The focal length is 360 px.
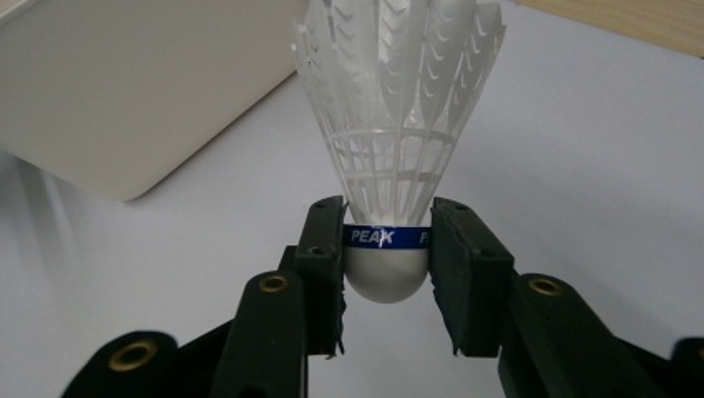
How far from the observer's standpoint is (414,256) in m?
0.085

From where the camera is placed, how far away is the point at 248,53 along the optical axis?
10.97 inches

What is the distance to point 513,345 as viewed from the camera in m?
0.067

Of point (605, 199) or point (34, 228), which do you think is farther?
point (34, 228)

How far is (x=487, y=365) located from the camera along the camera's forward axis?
178mm

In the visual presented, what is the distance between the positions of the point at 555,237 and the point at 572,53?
0.470 ft

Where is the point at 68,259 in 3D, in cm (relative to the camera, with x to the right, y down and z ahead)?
(-23.4, 5.0, 29.6)

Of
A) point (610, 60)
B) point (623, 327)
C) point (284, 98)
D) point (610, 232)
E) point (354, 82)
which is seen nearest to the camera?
point (354, 82)

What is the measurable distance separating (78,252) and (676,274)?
403 millimetres

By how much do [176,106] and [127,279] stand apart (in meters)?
0.135

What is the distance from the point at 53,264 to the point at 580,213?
1.285 ft

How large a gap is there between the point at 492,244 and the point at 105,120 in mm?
263

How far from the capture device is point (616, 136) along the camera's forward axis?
0.216 meters

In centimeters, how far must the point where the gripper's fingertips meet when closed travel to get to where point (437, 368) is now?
11.3

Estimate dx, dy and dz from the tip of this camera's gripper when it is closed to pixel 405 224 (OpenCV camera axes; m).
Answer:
(0.004, -0.001, -0.029)

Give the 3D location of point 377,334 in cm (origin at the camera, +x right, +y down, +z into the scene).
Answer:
(1.5, 7.5, 20.1)

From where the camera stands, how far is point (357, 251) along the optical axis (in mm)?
85

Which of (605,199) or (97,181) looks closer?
(605,199)

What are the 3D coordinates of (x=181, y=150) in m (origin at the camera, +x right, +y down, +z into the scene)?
(-0.137, -0.039, 0.291)

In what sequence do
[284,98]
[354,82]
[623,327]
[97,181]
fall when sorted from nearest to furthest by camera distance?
1. [354,82]
2. [623,327]
3. [97,181]
4. [284,98]

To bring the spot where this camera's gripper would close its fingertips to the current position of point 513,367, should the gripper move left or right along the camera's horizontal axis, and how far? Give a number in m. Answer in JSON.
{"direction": "right", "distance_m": 0.021}

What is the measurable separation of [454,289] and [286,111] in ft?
0.849

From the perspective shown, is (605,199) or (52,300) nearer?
(605,199)

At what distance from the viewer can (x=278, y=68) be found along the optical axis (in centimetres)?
30.5

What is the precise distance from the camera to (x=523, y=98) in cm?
24.8

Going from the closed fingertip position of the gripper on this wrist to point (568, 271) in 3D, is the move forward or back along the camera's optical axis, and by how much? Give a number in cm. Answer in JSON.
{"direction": "forward", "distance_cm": 7.7}

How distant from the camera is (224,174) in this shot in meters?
0.292
